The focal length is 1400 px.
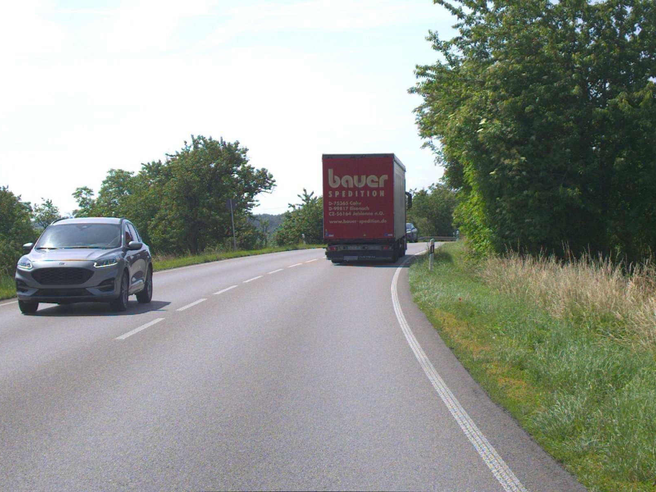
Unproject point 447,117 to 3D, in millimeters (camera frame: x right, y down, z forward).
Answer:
(3330, -3557, 39320)

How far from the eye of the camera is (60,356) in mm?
15686

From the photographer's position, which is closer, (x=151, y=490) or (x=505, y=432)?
(x=151, y=490)

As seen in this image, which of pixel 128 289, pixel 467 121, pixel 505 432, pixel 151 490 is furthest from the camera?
pixel 467 121

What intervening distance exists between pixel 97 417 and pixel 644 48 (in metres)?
26.9

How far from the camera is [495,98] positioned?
1412 inches

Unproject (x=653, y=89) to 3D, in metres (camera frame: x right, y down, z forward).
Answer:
(7.50, -3.57, 32.48)

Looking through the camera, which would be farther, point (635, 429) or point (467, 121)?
point (467, 121)

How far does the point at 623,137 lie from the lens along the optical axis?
34660mm

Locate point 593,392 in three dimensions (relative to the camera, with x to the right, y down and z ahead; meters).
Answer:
(2.36, 1.29, 12.53)

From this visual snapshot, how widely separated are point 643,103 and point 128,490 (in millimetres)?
25803

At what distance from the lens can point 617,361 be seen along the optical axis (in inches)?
521

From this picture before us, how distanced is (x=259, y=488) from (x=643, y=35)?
3050 cm

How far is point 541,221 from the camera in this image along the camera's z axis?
34.2 meters

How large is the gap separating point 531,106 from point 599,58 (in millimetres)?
2268

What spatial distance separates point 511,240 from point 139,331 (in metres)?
17.5

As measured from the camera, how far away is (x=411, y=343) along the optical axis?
1766cm

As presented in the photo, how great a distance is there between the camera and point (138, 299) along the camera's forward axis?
25.3 meters

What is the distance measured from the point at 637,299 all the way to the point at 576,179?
48.2ft

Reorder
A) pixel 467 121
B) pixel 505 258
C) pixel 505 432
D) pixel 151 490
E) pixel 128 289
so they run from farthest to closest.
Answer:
pixel 467 121, pixel 505 258, pixel 128 289, pixel 505 432, pixel 151 490

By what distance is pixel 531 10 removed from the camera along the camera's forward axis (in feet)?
121

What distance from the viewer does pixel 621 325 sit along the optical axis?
56.6 ft

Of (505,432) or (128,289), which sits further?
(128,289)
